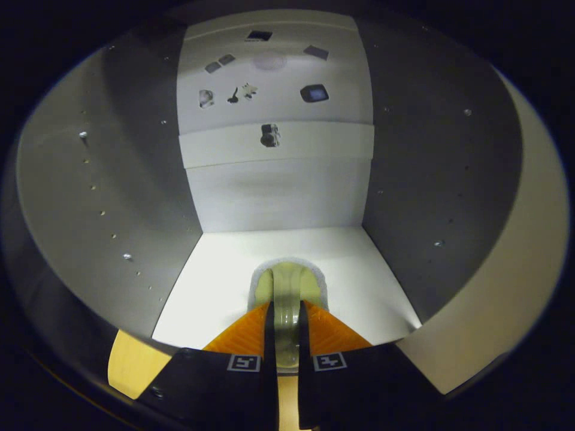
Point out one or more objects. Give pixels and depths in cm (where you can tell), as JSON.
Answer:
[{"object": "pale yellow-green cup", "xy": [287, 284]}, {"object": "cabinet floor", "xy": [211, 288], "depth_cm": 23.4}, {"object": "back wall", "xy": [276, 144], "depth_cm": 28.1}, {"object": "open white cabinet", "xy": [283, 191], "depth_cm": 32.7}]

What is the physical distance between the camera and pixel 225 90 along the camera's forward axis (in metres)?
0.237

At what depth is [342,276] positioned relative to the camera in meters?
0.253

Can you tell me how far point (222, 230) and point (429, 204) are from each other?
1.094 feet

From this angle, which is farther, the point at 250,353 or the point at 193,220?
the point at 193,220

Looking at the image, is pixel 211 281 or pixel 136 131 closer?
pixel 136 131

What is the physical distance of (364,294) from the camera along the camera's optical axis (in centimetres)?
22.1

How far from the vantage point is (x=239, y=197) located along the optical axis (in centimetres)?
32.8

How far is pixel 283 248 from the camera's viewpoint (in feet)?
1.013

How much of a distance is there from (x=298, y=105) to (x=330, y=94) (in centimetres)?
5.4

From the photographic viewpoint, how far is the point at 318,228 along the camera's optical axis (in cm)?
36.2

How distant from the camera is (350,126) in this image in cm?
26.5

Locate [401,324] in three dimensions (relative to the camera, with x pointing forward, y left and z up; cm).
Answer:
(17.0, -13.7, -14.7)

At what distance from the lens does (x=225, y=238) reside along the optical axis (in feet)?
1.105

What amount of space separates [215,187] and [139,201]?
0.146 meters

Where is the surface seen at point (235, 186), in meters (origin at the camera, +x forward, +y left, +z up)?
(0.318, 0.086, 0.056)

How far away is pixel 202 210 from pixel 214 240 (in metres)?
0.066

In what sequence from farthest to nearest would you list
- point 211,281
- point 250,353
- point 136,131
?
point 211,281 > point 136,131 > point 250,353
